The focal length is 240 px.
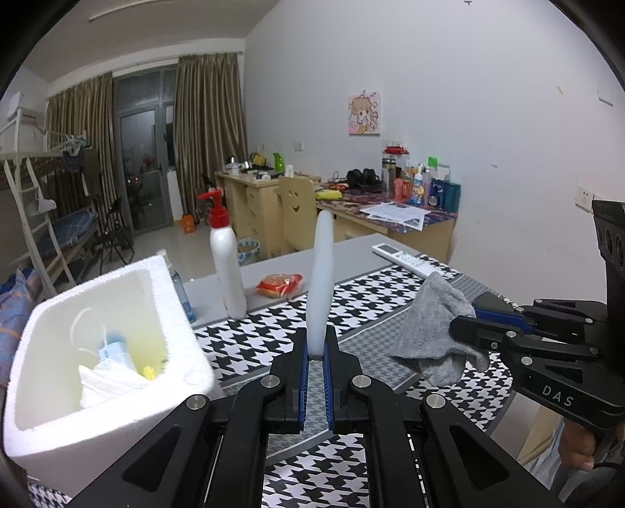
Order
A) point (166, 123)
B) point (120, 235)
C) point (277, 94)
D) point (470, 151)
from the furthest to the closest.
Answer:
1. point (166, 123)
2. point (120, 235)
3. point (277, 94)
4. point (470, 151)

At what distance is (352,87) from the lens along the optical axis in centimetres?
131.6

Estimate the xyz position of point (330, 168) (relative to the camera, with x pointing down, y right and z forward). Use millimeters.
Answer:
(-839, 130, 1825)

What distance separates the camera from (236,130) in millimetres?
3085

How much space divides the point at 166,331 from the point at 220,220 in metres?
0.23

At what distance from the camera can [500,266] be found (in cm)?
91.9

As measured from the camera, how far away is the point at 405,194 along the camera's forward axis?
3.775 ft

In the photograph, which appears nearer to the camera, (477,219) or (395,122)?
(477,219)

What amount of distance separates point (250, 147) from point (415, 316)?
3.71 metres

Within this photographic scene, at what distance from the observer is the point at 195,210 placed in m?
3.16

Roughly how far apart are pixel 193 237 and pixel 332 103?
7.495 ft

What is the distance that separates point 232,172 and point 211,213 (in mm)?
2498

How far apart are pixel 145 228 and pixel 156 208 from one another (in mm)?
369

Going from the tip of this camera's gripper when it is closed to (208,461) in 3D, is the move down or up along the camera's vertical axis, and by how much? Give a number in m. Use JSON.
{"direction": "down", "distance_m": 0.023}

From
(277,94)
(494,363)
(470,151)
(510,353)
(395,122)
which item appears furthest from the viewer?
(277,94)

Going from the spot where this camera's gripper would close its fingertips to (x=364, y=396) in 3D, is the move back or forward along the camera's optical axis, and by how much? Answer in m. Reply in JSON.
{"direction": "back", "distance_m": 0.059}

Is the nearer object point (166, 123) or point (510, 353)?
point (510, 353)

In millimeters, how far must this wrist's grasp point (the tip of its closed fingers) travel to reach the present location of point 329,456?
156

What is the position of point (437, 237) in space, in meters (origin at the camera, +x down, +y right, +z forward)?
(-0.163, 0.575, 1.016)

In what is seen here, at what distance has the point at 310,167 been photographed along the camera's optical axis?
6.754 ft

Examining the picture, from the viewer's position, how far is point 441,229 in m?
1.01

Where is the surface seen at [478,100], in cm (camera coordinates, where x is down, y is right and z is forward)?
(-80.9, 77.2, 71.0)

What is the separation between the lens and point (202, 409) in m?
0.06

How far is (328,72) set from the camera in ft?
4.69

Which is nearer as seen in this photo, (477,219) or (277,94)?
(477,219)

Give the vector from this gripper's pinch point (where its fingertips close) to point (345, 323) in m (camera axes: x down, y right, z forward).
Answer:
(0.045, 0.047, 0.233)

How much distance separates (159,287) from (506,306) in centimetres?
53.7
